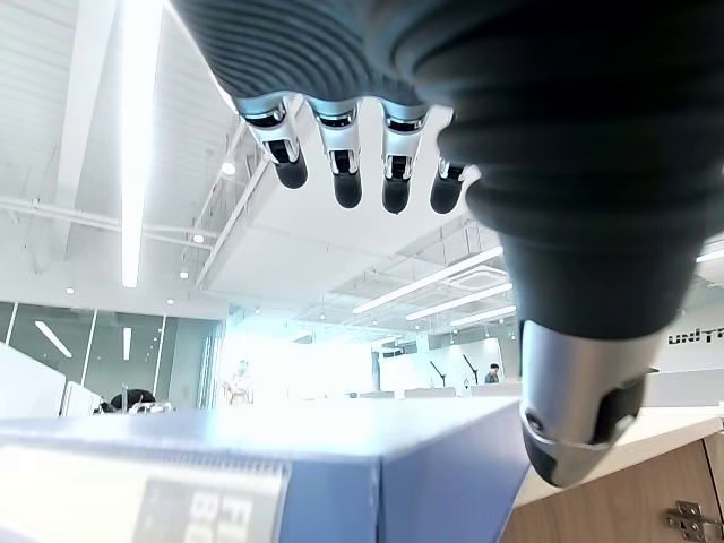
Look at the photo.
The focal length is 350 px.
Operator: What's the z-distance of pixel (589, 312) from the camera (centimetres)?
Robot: 6.4 centimetres
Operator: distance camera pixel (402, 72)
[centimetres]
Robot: 6.2 centimetres
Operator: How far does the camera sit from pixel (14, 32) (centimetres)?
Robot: 148.8 centimetres
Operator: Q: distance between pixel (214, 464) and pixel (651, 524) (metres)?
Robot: 0.662 metres
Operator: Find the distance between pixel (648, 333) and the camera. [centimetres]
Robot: 6.4 centimetres
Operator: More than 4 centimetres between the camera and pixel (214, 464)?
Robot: yes
